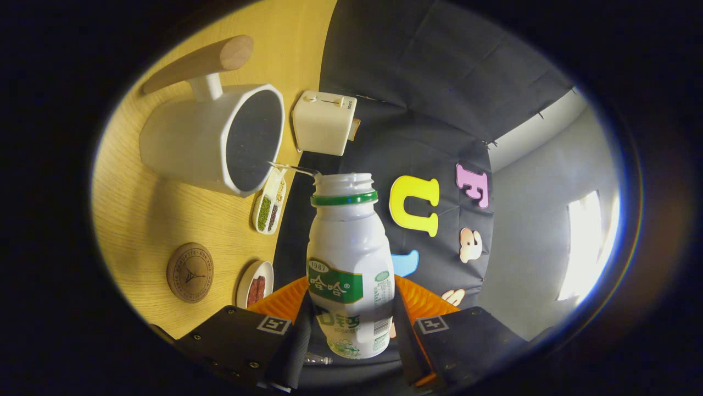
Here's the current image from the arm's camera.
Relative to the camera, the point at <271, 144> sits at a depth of 13 cm.
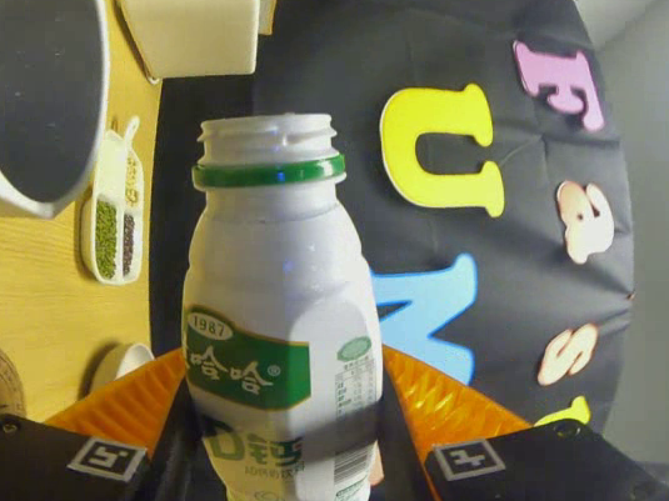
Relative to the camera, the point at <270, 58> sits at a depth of 76 cm.
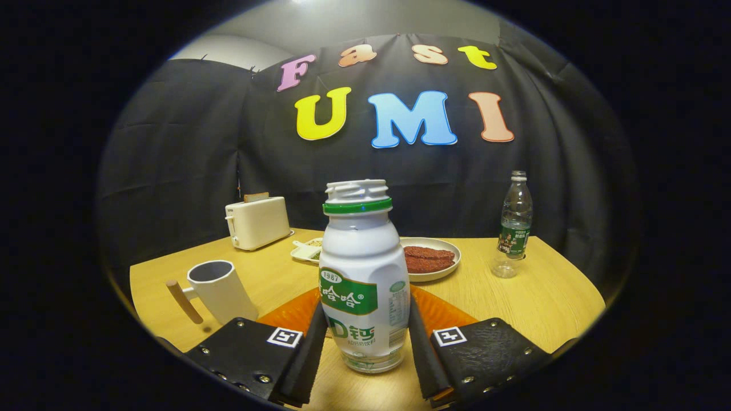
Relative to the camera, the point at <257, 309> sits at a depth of 23 cm.
